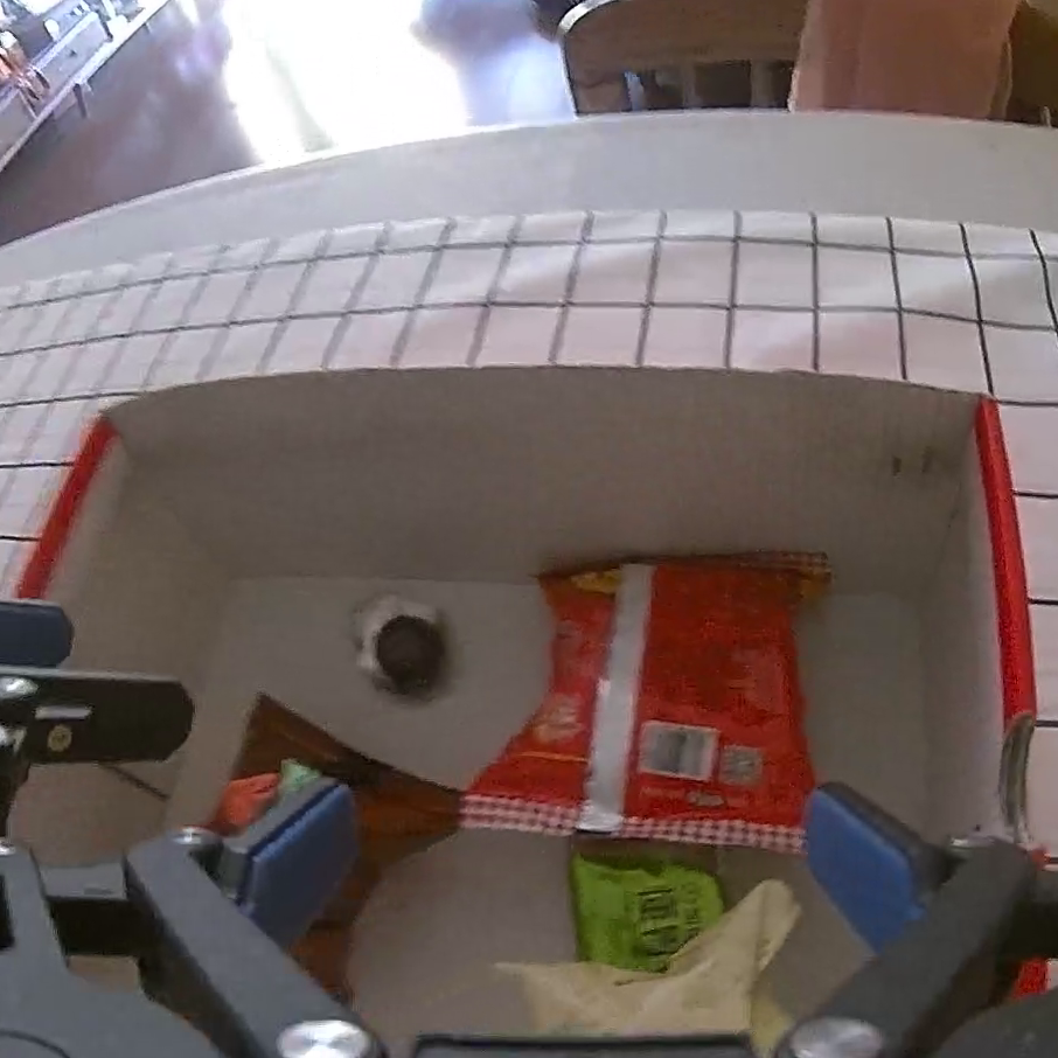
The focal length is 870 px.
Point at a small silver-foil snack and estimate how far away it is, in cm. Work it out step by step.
Pixel: (402, 647)
Opposite edges: (403, 599), (403, 701)
Apparent size = 701 − 599 = 102 px
True size ≈ 3.7 cm
Depth = focal length × true size / apparent size = 870 × 3.7 / 102 = 31.6 cm
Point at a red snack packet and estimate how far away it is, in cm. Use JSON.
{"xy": [674, 686], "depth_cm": 24.5}
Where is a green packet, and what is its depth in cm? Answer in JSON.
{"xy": [645, 907], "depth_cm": 23.5}
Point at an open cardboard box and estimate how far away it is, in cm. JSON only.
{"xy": [487, 452], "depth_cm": 25.6}
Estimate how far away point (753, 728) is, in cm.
23.8
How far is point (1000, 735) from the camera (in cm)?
16.8
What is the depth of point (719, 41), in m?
0.56
